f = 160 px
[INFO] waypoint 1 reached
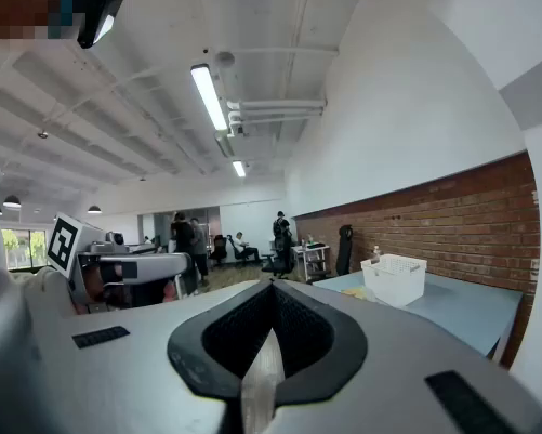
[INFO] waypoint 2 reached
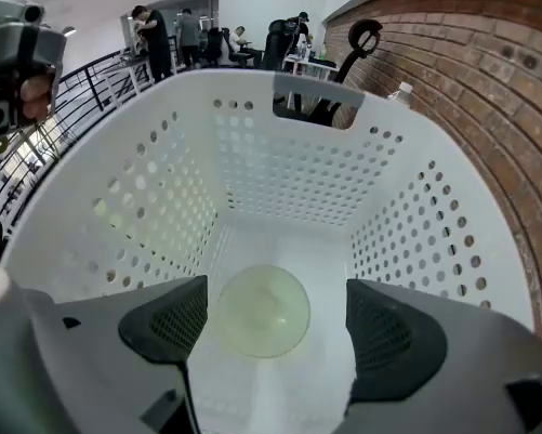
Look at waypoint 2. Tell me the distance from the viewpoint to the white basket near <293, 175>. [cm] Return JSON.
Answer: {"result_cm": 19}
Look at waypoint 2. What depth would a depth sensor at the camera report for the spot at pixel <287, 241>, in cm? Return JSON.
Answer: {"result_cm": 27}
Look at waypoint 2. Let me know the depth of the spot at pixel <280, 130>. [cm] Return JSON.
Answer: {"result_cm": 15}
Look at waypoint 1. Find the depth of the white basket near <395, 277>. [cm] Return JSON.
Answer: {"result_cm": 70}
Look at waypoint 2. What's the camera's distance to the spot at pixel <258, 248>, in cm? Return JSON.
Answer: {"result_cm": 26}
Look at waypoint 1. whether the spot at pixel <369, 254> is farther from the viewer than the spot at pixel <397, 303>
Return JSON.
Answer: {"result": true}
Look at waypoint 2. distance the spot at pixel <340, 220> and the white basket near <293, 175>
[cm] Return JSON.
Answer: {"result_cm": 12}
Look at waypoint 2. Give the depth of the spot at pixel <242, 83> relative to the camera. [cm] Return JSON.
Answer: {"result_cm": 11}
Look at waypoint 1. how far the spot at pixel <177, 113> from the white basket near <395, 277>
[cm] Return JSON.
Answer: {"result_cm": 358}
